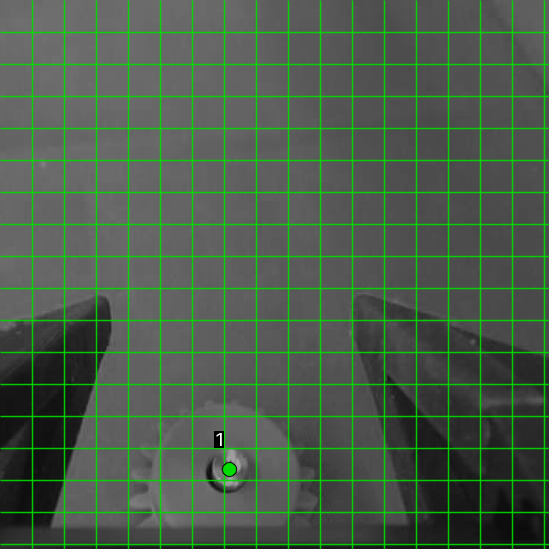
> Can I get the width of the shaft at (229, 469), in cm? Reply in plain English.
The width across the shaft at (229, 469) works out to 1.2 centimeters.
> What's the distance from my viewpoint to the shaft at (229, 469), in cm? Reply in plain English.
From where the picture was taken, the shaft at (229, 469) is about 23.9 centimeters away.
